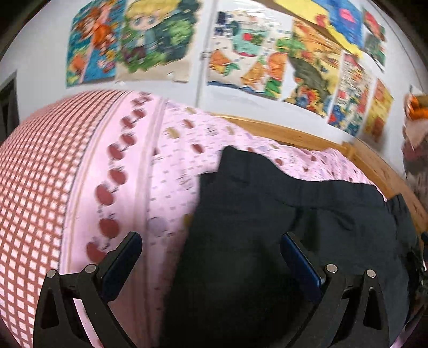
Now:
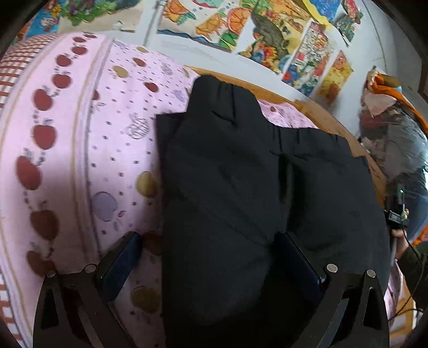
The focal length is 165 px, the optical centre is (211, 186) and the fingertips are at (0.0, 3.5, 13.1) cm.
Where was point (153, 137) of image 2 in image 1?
[196, 190]
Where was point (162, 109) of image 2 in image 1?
[205, 169]
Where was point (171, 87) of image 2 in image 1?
[214, 147]
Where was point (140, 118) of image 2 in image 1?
[187, 175]
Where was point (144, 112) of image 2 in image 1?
[191, 171]
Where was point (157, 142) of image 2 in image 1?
[199, 194]
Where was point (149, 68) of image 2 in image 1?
[196, 130]
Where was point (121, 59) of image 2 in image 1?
[173, 121]
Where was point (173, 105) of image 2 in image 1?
[214, 165]
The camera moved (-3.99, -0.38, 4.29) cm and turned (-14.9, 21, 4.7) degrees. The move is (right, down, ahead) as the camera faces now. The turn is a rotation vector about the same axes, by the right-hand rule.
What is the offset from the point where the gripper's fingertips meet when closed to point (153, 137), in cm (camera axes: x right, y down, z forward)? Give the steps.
Match in image 1: (196, 190)
Lens distortion: too large to triangulate
Depth by eye ~ 12.1 cm
Right of the camera ~ -4.6 cm
Down from the camera ~ -3.9 cm
Offset = (right, down, depth) - fingertips = (-4.6, -3.9, 12.1) - (0.0, 3.5, 13.1) = (-4.6, -7.4, -1.0) cm
Between the fingers? no
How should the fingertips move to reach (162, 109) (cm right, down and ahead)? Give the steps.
Match in image 1: (205, 169)
Lens distortion: too large to triangulate
Depth by eye ~ 14.2 cm
Right of the camera ~ -4.7 cm
Down from the camera ~ -7.3 cm
Offset = (right, down, depth) - fingertips = (-4.7, -7.3, 14.2) - (0.0, 3.5, 13.1) = (-4.7, -10.8, 1.1) cm
Between the fingers? no
